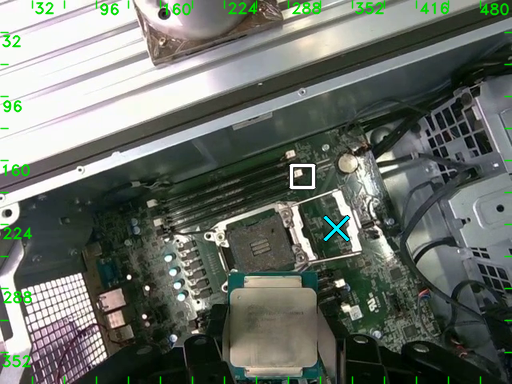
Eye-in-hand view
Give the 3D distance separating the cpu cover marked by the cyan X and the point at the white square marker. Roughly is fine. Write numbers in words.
sixty-four millimetres
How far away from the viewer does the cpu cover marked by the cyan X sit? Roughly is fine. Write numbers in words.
three hundred twenty-six millimetres
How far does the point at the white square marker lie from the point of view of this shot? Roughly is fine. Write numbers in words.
three hundred twenty-two millimetres
